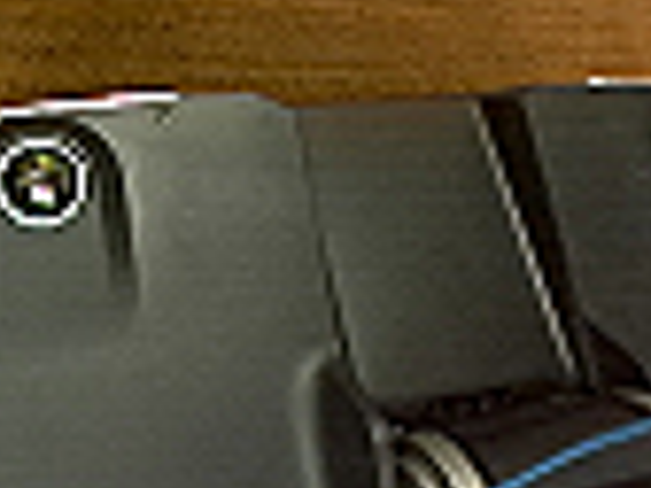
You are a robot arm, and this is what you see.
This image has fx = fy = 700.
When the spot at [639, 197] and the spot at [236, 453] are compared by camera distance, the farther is the spot at [639, 197].
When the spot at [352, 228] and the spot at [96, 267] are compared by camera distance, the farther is the spot at [352, 228].
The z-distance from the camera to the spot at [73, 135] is 44.1 centimeters.
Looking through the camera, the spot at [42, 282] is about 41.9 centimeters away.
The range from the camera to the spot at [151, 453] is 41.3 centimeters.
